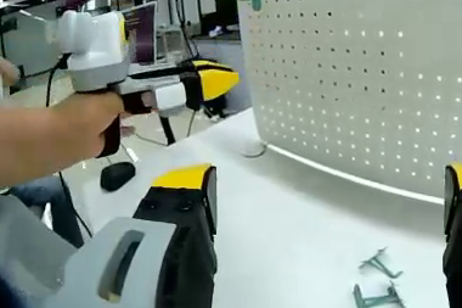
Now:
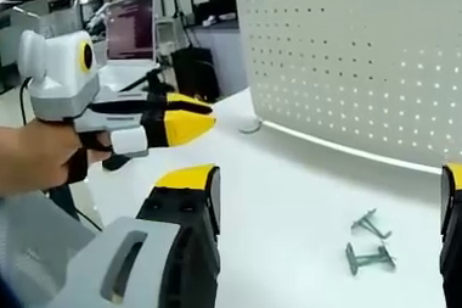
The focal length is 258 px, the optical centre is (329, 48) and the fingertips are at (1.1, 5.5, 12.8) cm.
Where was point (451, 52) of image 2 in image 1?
out of view
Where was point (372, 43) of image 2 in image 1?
[384, 68]
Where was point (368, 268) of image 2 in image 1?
out of view
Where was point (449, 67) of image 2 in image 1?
out of view
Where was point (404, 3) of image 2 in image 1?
[417, 25]
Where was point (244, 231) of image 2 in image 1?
[246, 261]
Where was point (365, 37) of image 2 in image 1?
[376, 61]
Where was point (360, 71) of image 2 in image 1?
[371, 98]
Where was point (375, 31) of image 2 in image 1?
[386, 54]
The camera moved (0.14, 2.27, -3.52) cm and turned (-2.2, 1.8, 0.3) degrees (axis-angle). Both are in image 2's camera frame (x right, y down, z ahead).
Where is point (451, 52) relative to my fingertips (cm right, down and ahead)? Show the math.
Match in image 1: out of view, so can't triangulate
Depth by eye ≈ 30.7 cm
Right of the camera ≈ 15.7 cm
Down from the camera ≈ 0.5 cm
Offset = (right, down, depth) − fingertips = (15.7, 0.5, 30.7) − (1.1, 5.5, 12.8) = (14.6, -5.0, 17.9) cm
Is that point where the fingertips would close? no
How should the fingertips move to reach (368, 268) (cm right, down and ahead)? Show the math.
Match in image 1: out of view, so can't triangulate
Depth by eye ≈ 20.9 cm
Right of the camera ≈ 4.3 cm
Down from the camera ≈ 24.7 cm
Offset = (right, down, depth) − fingertips = (4.3, 24.7, 20.9) − (1.1, 5.5, 12.8) = (3.2, 19.2, 8.1) cm
Is that point where the fingertips would close? no
